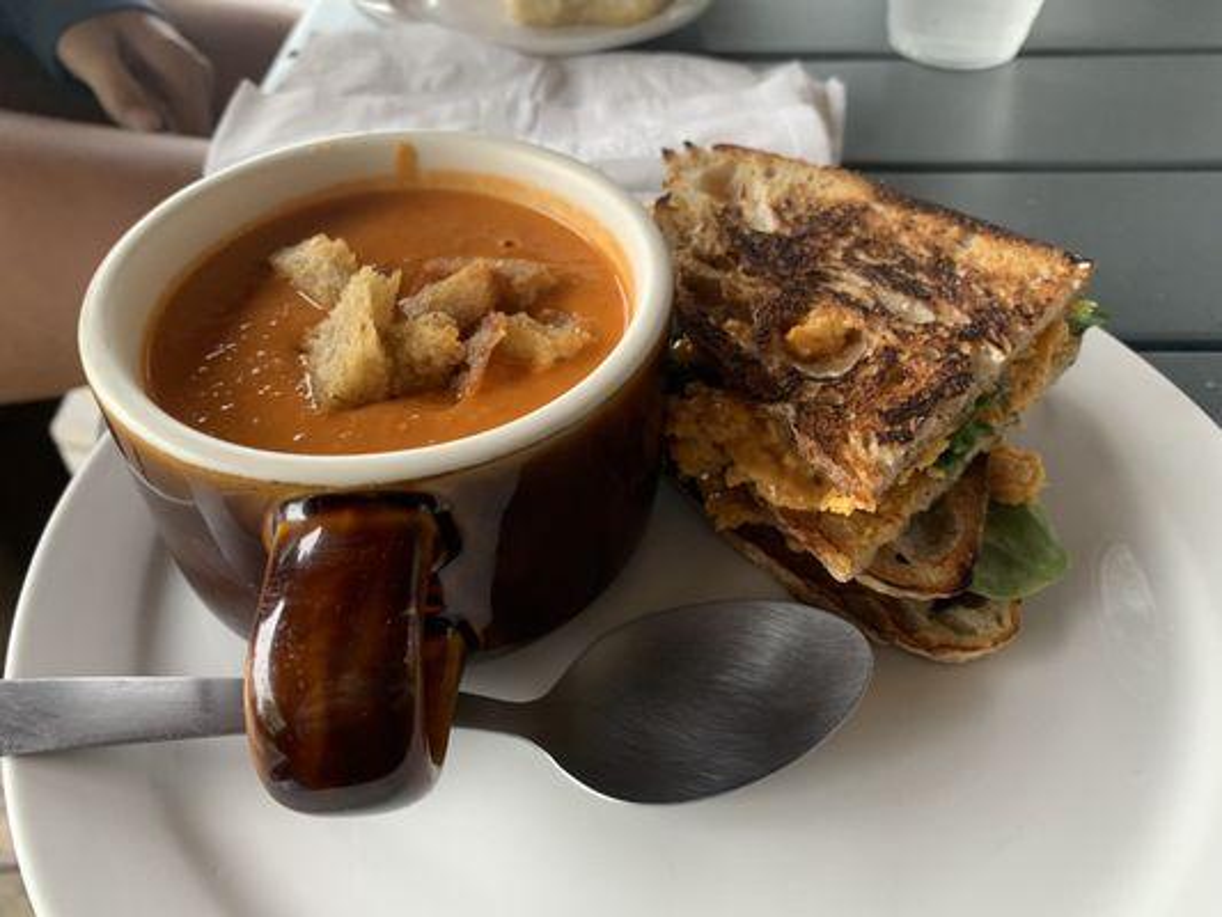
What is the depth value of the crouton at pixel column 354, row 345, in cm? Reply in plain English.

The depth is 31.4 cm.

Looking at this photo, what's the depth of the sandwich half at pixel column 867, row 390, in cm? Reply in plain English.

It's 34.2 cm away.

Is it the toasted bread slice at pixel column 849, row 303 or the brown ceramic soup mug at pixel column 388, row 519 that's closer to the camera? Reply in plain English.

The brown ceramic soup mug, I think.

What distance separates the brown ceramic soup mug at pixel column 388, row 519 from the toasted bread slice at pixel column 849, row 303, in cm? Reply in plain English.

That's roughly 11.8 cm.

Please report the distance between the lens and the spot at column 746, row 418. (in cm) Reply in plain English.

Around 35.2 cm.

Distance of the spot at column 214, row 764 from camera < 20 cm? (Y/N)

N.

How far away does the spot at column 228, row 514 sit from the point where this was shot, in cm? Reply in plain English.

It's 30.1 cm away.

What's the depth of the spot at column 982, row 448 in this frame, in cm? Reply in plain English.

Close to 35.7 cm.

